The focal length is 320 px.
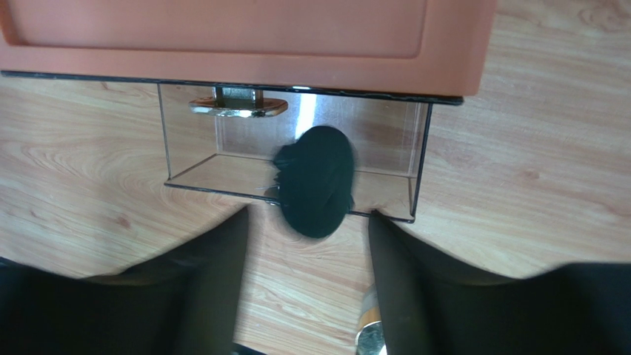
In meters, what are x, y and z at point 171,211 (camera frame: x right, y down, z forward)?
(-0.137, 0.036, 0.311)

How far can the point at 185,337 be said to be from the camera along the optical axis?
2.81 inches

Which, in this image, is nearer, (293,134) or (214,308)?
(214,308)

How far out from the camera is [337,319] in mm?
304

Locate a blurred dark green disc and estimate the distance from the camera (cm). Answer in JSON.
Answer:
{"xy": [315, 181], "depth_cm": 10.9}

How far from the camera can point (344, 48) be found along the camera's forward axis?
0.272 ft

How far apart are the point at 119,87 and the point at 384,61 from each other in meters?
0.277

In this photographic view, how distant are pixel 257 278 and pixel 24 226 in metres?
0.302

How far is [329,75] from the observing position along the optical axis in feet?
0.275

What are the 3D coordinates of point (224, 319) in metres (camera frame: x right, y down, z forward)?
(-0.028, 0.046, 0.100)

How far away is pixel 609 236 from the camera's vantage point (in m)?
0.216

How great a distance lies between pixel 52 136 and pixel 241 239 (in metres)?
0.312

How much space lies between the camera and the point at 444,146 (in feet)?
0.736

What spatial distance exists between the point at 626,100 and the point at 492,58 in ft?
0.263

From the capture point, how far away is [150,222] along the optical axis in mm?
324

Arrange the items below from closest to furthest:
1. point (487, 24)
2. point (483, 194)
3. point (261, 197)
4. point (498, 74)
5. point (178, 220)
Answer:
point (487, 24), point (498, 74), point (483, 194), point (261, 197), point (178, 220)

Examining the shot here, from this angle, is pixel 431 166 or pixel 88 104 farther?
pixel 88 104

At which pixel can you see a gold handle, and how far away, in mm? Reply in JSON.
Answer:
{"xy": [237, 107], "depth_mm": 119}

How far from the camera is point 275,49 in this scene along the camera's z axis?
0.088 m
